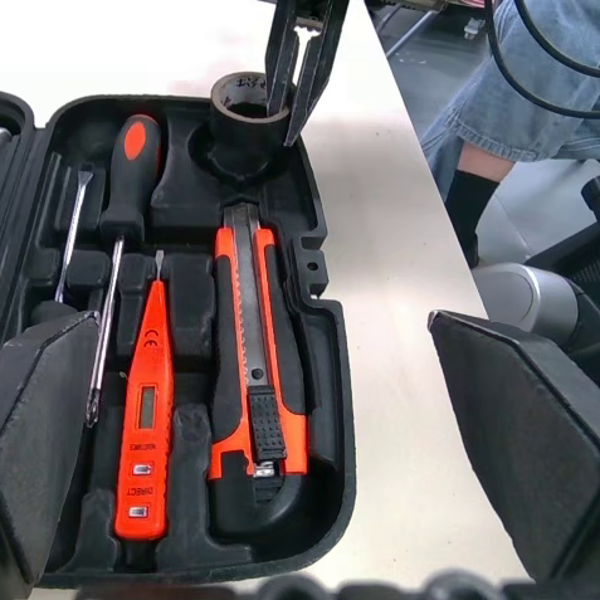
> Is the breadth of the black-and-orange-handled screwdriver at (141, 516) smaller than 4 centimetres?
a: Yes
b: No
a: Yes
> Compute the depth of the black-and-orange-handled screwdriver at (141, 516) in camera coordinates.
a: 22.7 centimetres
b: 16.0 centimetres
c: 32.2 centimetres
b: 16.0 centimetres
